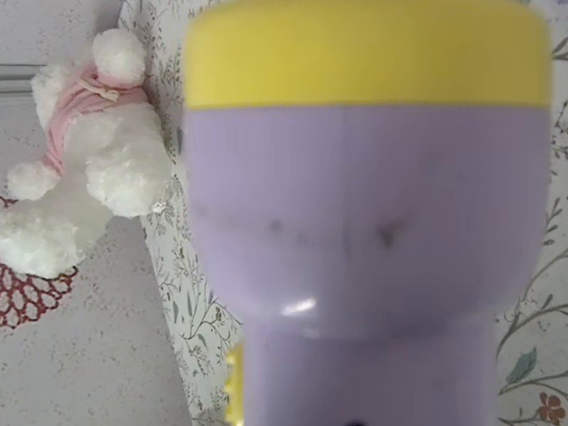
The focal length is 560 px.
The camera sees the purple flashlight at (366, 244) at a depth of 6.2 centimeters.
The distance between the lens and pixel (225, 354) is 62.2 centimeters.
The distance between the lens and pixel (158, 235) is 76.6 centimeters.
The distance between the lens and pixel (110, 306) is 84.3 centimeters.
